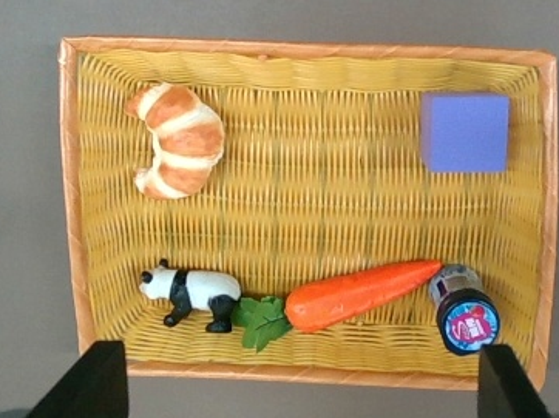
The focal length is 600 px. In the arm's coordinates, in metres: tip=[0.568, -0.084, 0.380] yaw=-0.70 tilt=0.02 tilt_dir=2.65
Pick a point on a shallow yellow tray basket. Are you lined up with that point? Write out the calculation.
Shallow yellow tray basket: at (320, 192)
Spot straight below the gripper: (336, 183)
Gap right in the image ~ -0.015 m
Gap up in the image ~ -0.009 m
Image right, in the arm's axes = (cos(yaw), sin(yaw)) = (cos(-0.70), sin(-0.70)) = (0.765, -0.644)
Image up, in the arm's axes = (-sin(yaw), cos(yaw)) = (0.644, 0.765)
Move = gap right * image right + gap up * image up = -0.015 * (0.765, -0.644) + (-0.009) * (0.644, 0.765) = (-0.017, 0.003) m
Goal = tip + move = (0.568, -0.084) + (-0.017, 0.003) = (0.551, -0.081) m
Length of the move = sqrt((-0.017)**2 + 0.003**2) = 0.017 m
Lined up (within 0.02 m)? 0.017 < 0.02, so yes
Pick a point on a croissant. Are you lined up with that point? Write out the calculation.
Croissant: at (186, 127)
Spot straight below the gripper: (336, 183)
Gap right in the image ~ -0.120 m
Gap up in the image ~ 0.056 m
Image right, in the arm's axes = (cos(yaw), sin(yaw)) = (cos(-0.70), sin(-0.70)) = (0.765, -0.644)
Image up, in the arm's axes = (-sin(yaw), cos(yaw)) = (0.644, 0.765)
Move = gap right * image right + gap up * image up = -0.120 * (0.765, -0.644) + 0.056 * (0.644, 0.765) = (-0.056, 0.120) m
Goal = tip + move = (0.568, -0.084) + (-0.056, 0.120) = (0.512, 0.036) m
Length of the move = sqrt((-0.056)**2 + 0.120**2) = 0.132 m
Lined up (within 0.02 m)? 0.132 >= 0.02, so no
